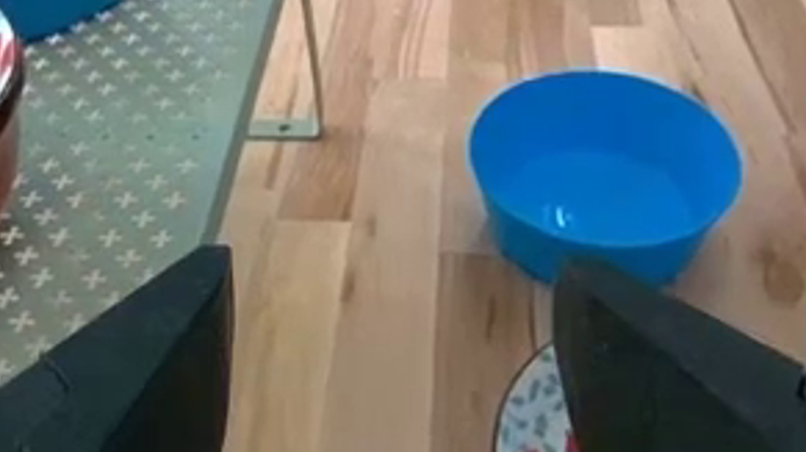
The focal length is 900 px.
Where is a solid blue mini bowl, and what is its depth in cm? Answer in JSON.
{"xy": [602, 151], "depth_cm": 46.7}
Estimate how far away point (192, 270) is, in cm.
9.7
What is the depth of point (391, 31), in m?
0.584
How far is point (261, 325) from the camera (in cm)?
41.2
